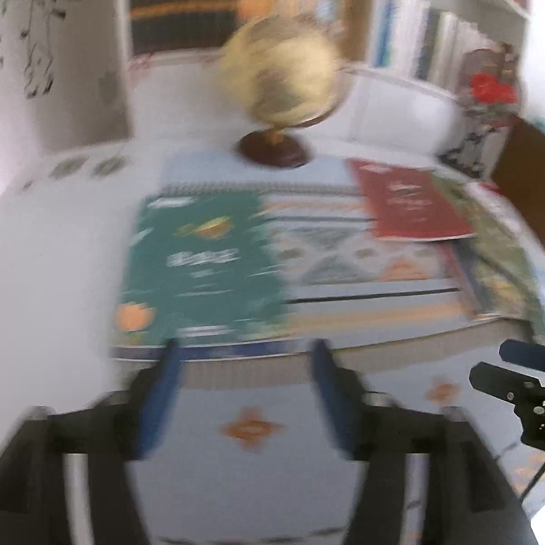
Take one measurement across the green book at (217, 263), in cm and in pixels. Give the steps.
Actual span ≈ 17.1 cm
Edge pixels: (125, 267), (277, 262)
Span in the image = √((277 − 125)² + (267 − 262)²) = 152 px
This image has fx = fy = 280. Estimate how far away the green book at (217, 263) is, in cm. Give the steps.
Distance = focal length × actual span ÷ span in the image = 280 × 17.1 ÷ 152 = 31.5 cm
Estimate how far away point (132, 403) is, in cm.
7.5
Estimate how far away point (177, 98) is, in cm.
47.0
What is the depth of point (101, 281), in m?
0.290
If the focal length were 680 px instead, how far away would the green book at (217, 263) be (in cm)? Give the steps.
Distance = focal length × actual span ÷ span in the image = 680 × 17.1 ÷ 152 = 76.5 cm
